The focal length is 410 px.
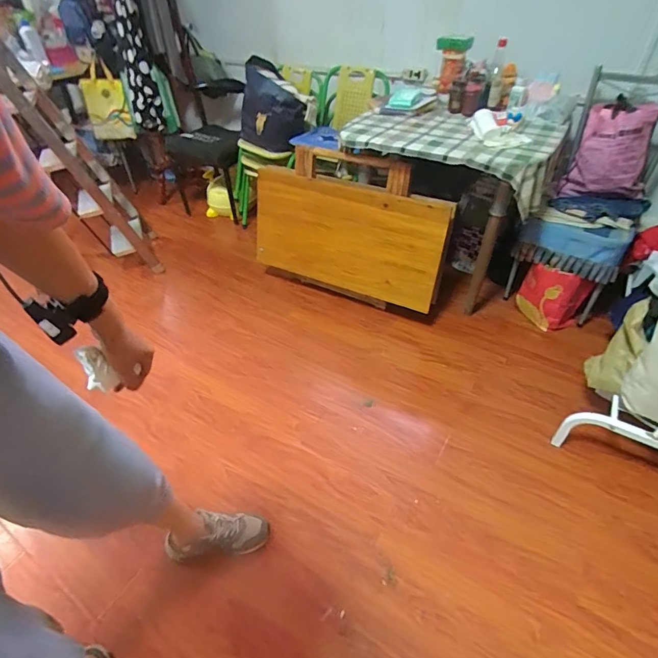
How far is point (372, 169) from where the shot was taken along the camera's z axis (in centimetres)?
147.1

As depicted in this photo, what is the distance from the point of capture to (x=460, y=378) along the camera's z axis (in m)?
1.47

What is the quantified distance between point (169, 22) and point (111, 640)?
2371mm

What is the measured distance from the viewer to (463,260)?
73.85 inches

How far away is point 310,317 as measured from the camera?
5.685 feet

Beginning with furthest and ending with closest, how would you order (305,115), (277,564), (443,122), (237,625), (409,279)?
(305,115) > (409,279) > (443,122) > (277,564) > (237,625)

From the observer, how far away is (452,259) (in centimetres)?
192.4

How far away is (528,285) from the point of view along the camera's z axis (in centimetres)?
158.6

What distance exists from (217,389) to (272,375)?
20.7 cm

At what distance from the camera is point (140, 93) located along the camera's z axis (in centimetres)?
202.9

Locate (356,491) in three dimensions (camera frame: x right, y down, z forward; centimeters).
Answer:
(8.1, 47.5, 119.5)

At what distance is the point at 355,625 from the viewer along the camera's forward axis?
96.8 centimetres

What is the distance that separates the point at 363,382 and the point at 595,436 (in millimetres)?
736

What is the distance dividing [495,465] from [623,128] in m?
1.11

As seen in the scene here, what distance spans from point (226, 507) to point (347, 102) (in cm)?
165.8

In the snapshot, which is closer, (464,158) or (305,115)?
(464,158)

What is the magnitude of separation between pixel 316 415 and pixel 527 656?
81.1 cm

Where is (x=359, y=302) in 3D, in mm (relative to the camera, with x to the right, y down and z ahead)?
(131, -116, 1768)

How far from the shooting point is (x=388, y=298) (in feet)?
5.40

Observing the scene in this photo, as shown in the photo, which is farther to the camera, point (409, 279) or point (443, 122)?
point (409, 279)

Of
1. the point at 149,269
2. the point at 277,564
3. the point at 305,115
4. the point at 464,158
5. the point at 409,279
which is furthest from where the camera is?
the point at 149,269

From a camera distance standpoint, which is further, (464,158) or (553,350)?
(553,350)

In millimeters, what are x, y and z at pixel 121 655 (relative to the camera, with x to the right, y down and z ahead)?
(-474, 744, 933)
